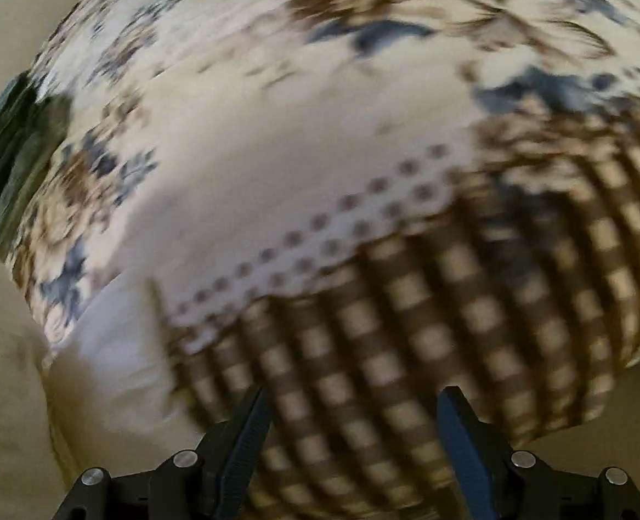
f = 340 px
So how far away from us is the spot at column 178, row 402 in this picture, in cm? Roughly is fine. It's 24cm away.
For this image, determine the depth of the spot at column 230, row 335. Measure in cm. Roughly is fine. It's about 25cm away.
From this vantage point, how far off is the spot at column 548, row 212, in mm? Roughly 180mm from the viewpoint.
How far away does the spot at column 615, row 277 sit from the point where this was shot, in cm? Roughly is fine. Close to 16cm.
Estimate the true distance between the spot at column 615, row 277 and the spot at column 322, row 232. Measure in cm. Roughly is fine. It comes to 21cm.
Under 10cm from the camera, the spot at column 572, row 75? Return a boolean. false
